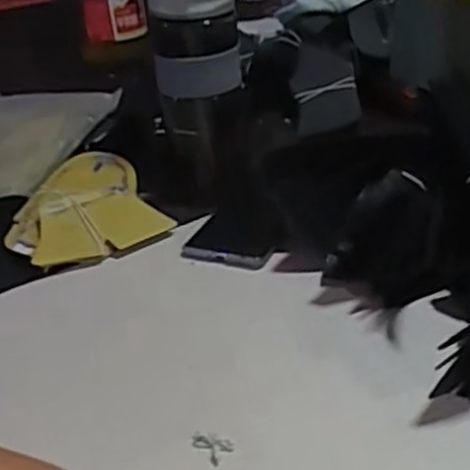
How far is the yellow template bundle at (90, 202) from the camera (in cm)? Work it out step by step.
Opposite edges: (14, 251), (129, 162)
True span ≈ 13.2 cm
Span in pixels = √((129 − 14)² + (251 − 162)²) = 145 px
Focal length ≈ 710 px
Depth = focal length × true span ÷ span in pixels = 710 × 13.2 ÷ 145 = 64.6 cm
